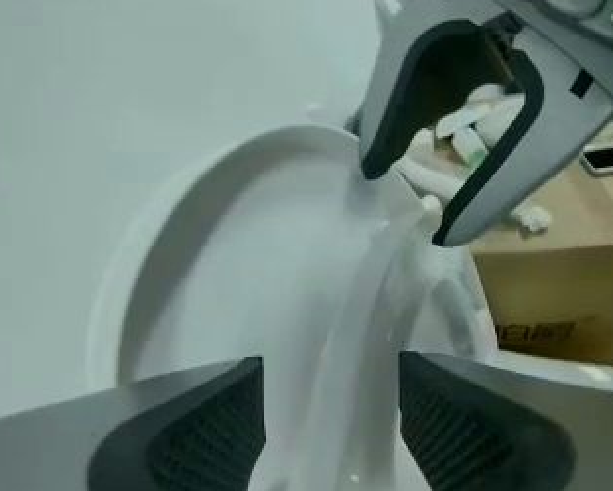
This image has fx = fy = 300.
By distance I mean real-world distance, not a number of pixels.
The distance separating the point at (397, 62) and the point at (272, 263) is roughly 149 mm.
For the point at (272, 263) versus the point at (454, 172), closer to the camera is the point at (272, 263).
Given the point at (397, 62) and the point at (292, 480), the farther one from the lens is the point at (292, 480).
